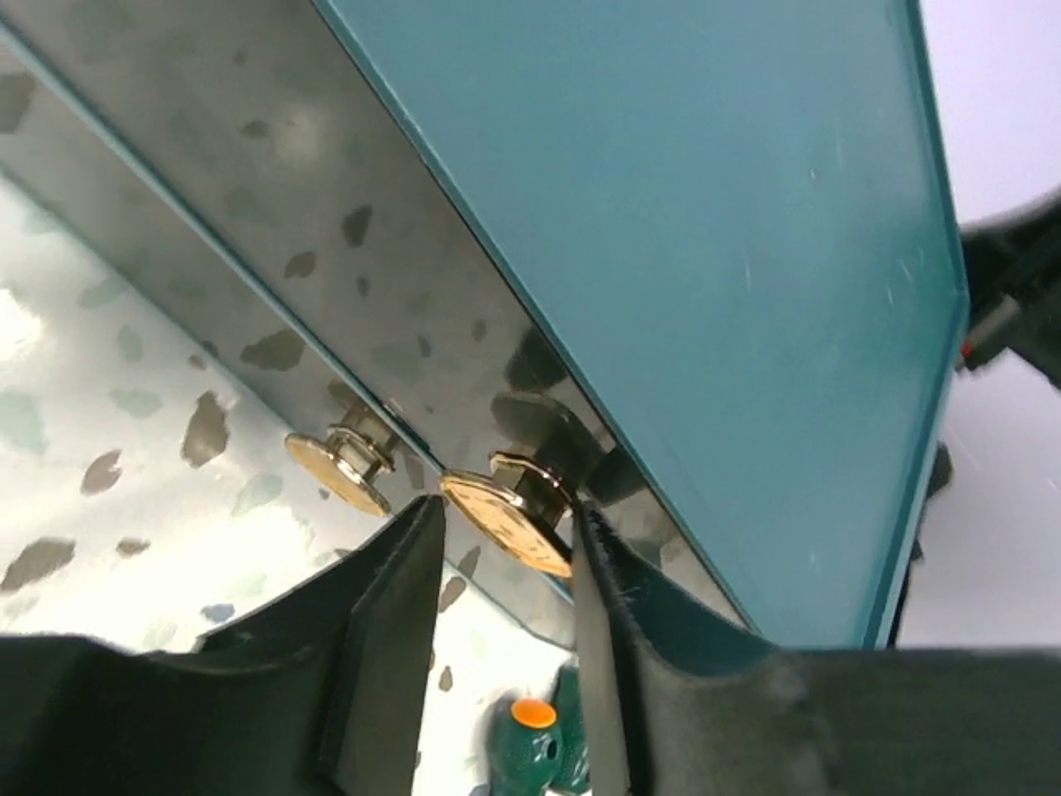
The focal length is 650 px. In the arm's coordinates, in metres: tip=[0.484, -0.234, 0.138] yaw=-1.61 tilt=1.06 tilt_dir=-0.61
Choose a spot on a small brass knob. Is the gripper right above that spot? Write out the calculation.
Small brass knob: pixel (358, 446)
Going straight down, the gripper lands at: (505, 510)
Error right in the picture ≈ -0.001 m
Error up in the picture ≈ 0.011 m
Picture right, in the arm's axes = (cos(yaw), sin(yaw)) = (cos(-1.61), sin(-1.61)) = (-0.039, -0.999)
Picture up, in the arm's axes = (-sin(yaw), cos(yaw)) = (0.999, -0.039)
Move = error right * picture right + error up * picture up = -0.001 * (-0.039, -0.999) + 0.011 * (0.999, -0.039) = (0.011, 0.001) m
Target = tip + move = (0.484, -0.234) + (0.011, 0.001) = (0.495, -0.233) m
Distance to move = sqrt(0.011^2 + 0.001^2) = 0.011 m
Lined up (within 0.02 m)? 0.011 < 0.02, so yes
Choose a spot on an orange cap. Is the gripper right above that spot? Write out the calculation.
Orange cap: pixel (536, 713)
Going straight down, the gripper lands at: (505, 510)
Error right in the picture ≈ 0.119 m
Error up in the picture ≈ -0.127 m
Picture right, in the arm's axes = (cos(yaw), sin(yaw)) = (cos(-1.61), sin(-1.61)) = (-0.039, -0.999)
Picture up, in the arm's axes = (-sin(yaw), cos(yaw)) = (0.999, -0.039)
Move = error right * picture right + error up * picture up = 0.119 * (-0.039, -0.999) + (-0.127) * (0.999, -0.039) = (-0.132, -0.114) m
Target = tip + move = (0.484, -0.234) + (-0.132, -0.114) = (0.352, -0.348) m
Distance to move = sqrt((-0.132)^2 + (-0.114)^2) = 0.174 m
Lined up (within 0.02 m)? 0.174 >= 0.02, so no
